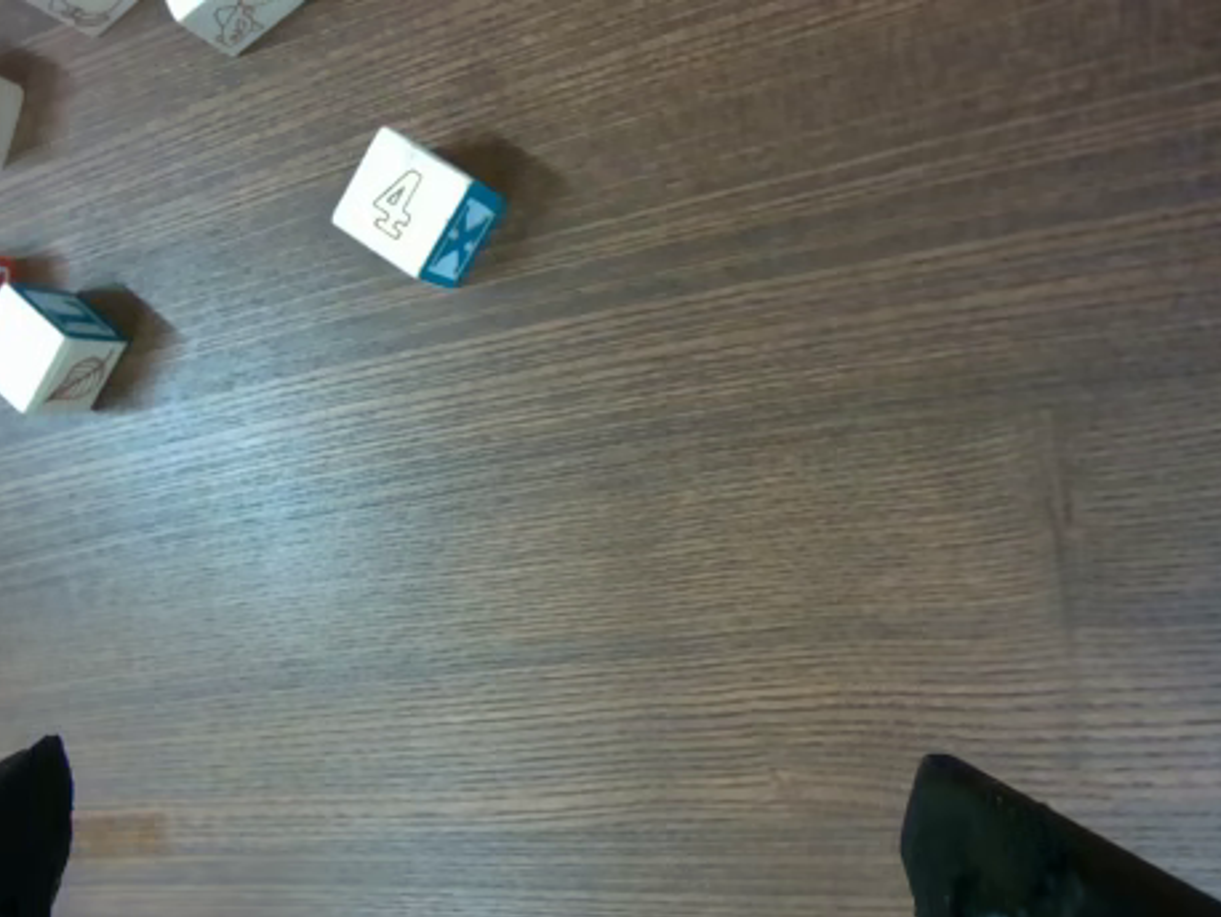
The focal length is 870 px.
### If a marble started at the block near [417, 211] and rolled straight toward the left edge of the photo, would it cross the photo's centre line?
no

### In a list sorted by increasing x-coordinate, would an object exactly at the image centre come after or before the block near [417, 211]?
after

